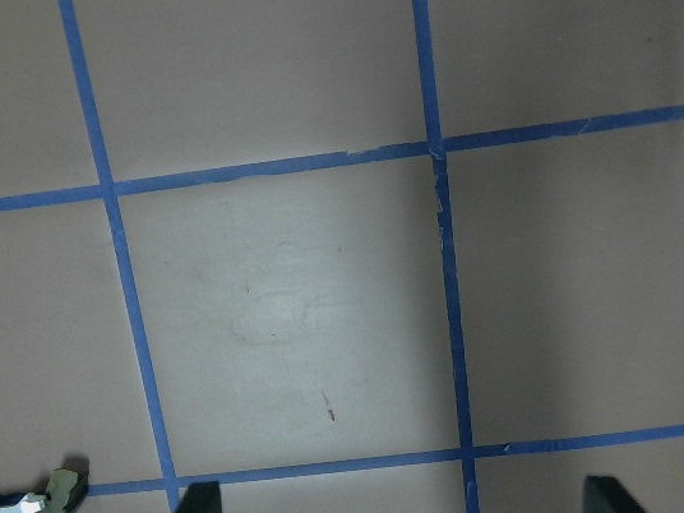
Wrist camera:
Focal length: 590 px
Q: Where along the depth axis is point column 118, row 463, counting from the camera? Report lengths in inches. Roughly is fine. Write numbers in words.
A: nineteen inches
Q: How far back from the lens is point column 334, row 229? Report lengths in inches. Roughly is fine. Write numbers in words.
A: seventeen inches
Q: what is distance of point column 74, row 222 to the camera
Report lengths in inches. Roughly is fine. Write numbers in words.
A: seventeen inches
